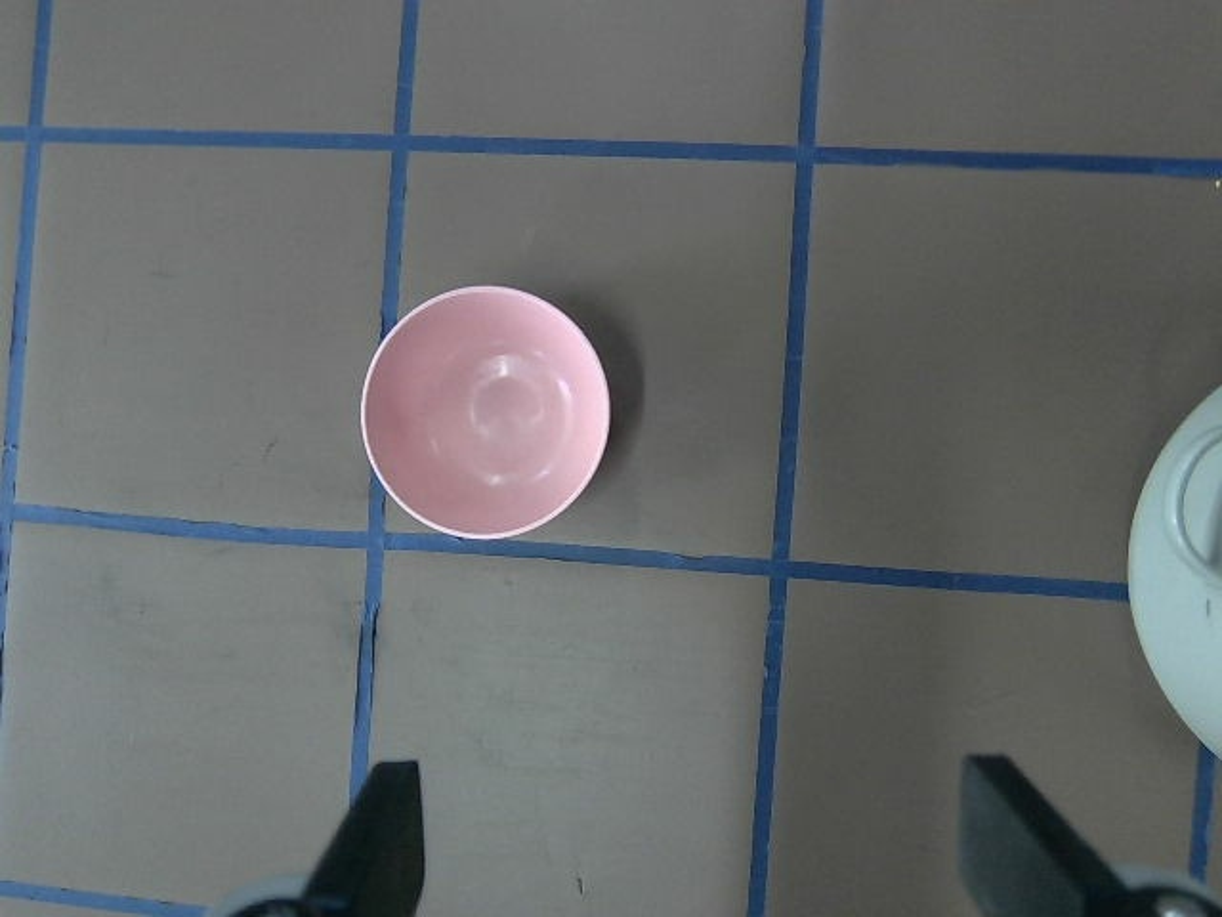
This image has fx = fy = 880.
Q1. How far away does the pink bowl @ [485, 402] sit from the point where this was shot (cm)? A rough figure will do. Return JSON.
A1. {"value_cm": 52}

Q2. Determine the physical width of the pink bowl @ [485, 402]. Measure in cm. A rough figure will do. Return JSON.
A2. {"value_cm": 13}

